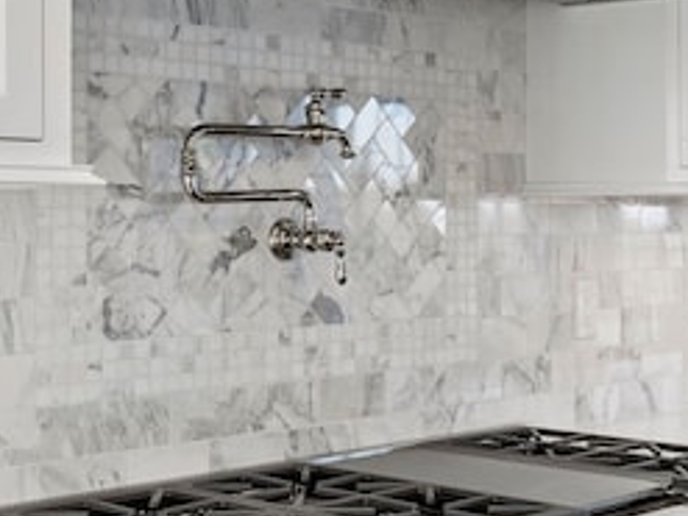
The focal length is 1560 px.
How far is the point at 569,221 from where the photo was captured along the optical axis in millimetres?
2933

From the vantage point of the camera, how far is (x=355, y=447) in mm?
2541

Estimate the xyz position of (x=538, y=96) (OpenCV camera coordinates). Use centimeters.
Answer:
(36, -30, 283)

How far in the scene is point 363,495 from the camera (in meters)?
2.14

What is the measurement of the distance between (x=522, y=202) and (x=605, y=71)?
0.29 metres

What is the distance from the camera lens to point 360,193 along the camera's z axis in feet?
8.38

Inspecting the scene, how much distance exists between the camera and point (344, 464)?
2.40m

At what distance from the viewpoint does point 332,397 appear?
8.23ft

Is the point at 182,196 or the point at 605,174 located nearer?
the point at 182,196

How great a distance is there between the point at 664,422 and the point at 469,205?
1.99ft

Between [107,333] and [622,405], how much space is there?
4.01 feet

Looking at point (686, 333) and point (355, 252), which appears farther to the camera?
point (686, 333)

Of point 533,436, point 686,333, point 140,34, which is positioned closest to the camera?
point 140,34

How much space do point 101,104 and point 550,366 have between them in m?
1.09

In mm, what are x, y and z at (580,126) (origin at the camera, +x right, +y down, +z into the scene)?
(426, -235, 2774)

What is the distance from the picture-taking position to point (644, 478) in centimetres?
228

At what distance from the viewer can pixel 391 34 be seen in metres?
2.60

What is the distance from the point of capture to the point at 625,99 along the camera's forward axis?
106 inches

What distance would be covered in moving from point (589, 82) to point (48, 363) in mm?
1136

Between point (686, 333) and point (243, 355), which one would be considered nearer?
point (243, 355)

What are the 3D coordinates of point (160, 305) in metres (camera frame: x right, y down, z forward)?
(-0.26, 0.07, 2.27)

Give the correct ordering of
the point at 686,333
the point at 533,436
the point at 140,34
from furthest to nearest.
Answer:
1. the point at 686,333
2. the point at 533,436
3. the point at 140,34

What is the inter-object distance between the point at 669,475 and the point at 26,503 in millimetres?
920
